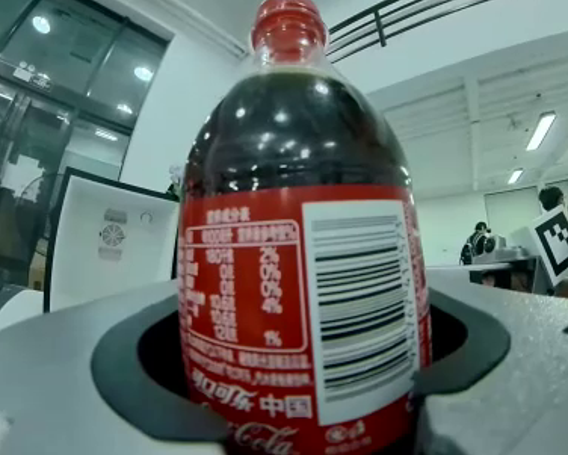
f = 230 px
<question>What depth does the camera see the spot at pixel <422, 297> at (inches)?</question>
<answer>It's roughly 3 inches from the lens.</answer>
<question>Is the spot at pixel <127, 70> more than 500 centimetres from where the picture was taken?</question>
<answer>No</answer>
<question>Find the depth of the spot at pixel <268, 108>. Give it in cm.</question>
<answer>The spot at pixel <268, 108> sits about 7 centimetres away.</answer>
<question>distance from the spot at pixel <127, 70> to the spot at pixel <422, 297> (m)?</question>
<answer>My estimate is 4.70 metres.</answer>
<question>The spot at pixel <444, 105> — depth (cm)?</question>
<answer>Roughly 194 centimetres.</answer>
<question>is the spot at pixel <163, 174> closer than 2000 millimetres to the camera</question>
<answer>No</answer>
